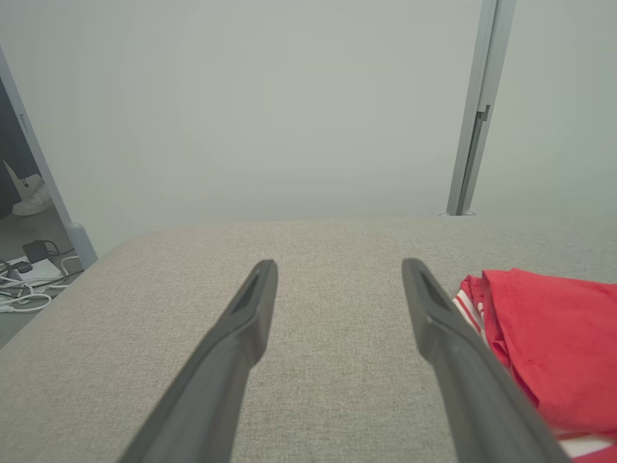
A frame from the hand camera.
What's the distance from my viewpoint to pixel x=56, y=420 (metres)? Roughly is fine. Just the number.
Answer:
0.24
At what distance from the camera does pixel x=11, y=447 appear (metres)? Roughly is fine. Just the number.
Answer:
0.22
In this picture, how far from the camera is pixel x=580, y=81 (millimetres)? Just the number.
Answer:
634
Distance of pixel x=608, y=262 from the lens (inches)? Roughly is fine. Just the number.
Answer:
13
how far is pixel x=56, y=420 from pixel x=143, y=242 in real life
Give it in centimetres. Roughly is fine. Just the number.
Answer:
30
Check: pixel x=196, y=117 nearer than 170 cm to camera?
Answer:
Yes.
